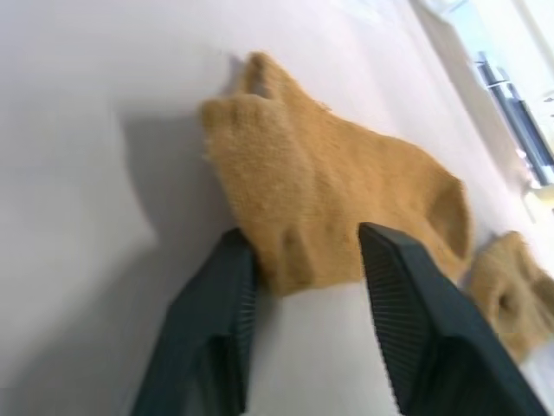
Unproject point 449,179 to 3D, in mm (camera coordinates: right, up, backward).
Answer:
(107, 18, -209)

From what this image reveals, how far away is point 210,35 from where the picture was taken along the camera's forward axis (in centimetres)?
12.6

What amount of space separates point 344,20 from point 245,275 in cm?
22.8

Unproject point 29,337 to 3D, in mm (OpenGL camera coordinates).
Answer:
(-46, -24, -63)

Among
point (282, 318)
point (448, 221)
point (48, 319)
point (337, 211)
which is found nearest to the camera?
point (48, 319)

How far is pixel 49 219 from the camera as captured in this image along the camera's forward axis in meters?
0.072

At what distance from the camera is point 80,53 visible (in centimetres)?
9.2

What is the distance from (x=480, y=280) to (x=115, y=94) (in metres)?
0.241

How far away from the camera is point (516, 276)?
261 mm

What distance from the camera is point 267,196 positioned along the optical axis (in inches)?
3.45

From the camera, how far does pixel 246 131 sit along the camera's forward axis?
9.4 cm

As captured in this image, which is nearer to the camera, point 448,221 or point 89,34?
point 89,34

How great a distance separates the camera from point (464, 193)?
209 mm

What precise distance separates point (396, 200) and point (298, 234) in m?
0.104

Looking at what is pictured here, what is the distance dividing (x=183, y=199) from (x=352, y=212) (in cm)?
6.8

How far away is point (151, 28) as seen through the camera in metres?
0.111

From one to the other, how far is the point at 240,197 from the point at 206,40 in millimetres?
71

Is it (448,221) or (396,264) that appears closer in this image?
(396,264)

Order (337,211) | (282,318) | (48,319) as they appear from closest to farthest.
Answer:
(48,319), (282,318), (337,211)

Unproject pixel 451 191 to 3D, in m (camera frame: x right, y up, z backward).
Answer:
(0.107, 0.011, -0.209)

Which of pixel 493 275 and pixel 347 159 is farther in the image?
pixel 493 275

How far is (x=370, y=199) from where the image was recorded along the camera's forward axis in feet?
0.513

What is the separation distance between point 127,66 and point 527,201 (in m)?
0.499
